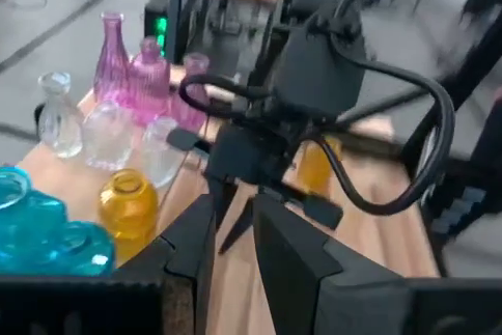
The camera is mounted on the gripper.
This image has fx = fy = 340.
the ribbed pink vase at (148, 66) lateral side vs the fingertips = Left
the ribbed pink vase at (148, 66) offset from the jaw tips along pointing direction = 0.384 meters
